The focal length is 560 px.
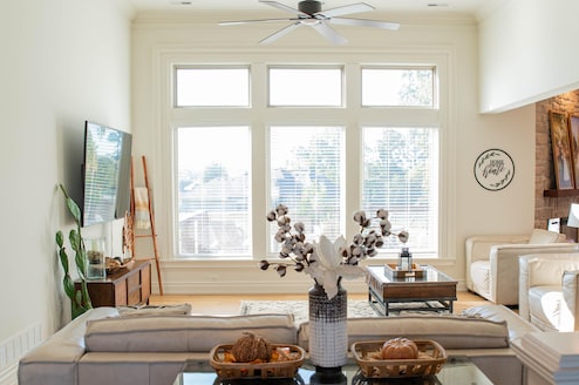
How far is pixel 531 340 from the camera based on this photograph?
899 millimetres

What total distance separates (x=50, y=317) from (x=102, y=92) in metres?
2.45

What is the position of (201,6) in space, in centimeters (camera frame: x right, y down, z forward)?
(-105, -220, 672)

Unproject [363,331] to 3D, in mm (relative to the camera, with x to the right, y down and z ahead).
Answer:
(316, 589, 2342)

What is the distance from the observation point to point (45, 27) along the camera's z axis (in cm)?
461

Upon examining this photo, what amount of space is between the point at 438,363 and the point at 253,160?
17.4 feet

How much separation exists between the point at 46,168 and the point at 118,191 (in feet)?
4.55

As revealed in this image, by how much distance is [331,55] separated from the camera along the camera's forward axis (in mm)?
7033

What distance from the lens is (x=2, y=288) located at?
3.90 metres

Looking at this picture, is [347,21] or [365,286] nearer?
[347,21]

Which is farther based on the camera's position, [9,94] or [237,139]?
[237,139]

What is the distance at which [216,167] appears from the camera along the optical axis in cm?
716

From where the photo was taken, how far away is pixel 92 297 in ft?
16.0

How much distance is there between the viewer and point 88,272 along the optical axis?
16.3 ft

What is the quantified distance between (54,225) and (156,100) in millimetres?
2780

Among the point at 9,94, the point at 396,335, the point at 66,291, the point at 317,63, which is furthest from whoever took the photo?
the point at 317,63

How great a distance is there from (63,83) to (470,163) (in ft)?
15.9

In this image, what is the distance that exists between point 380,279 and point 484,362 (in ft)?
9.83

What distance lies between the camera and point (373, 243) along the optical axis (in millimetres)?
2119

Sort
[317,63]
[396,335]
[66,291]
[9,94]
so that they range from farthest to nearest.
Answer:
[317,63]
[66,291]
[9,94]
[396,335]

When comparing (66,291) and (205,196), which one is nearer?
(66,291)

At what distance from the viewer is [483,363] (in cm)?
226

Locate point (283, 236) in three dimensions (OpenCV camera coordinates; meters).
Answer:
(-0.02, 0.16, 2.06)
